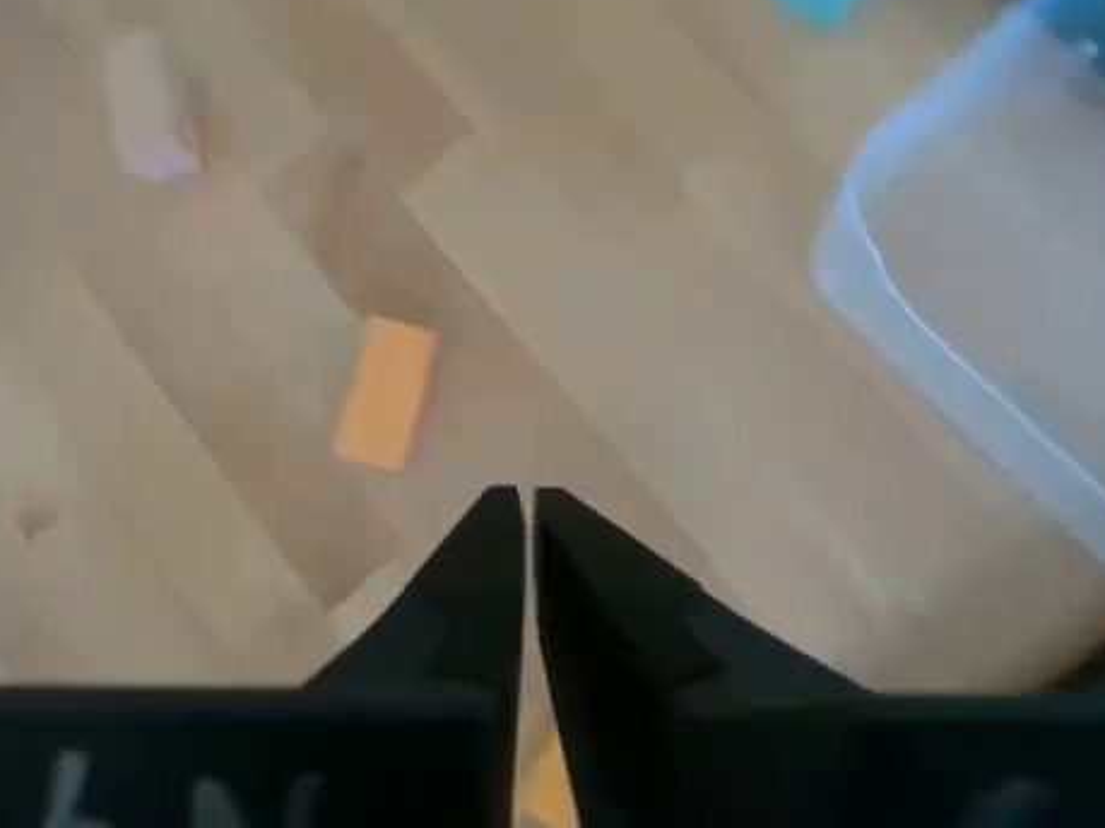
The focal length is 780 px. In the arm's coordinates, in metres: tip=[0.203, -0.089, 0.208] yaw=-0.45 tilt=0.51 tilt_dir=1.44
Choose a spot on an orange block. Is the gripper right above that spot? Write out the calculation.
Orange block: at (386, 395)
Spot straight below the gripper: (556, 498)
Gap right in the image ≈ -0.071 m
Gap up in the image ≈ 0.044 m
Image right, in the arm's axes = (cos(yaw), sin(yaw)) = (cos(-0.45), sin(-0.45)) = (0.900, -0.435)
Image up, in the arm's axes = (-sin(yaw), cos(yaw)) = (0.435, 0.900)
Move = gap right · image right + gap up · image up = -0.071 · (0.900, -0.435) + 0.044 · (0.435, 0.900) = (-0.045, 0.070) m
New position = tip + move = (0.203, -0.089) + (-0.045, 0.070) = (0.158, -0.019) m
Length of the move = √((-0.045)² + 0.070²) = 0.083 m
Lined up (within 0.02 m)? 0.083 ≥ 0.02, so no
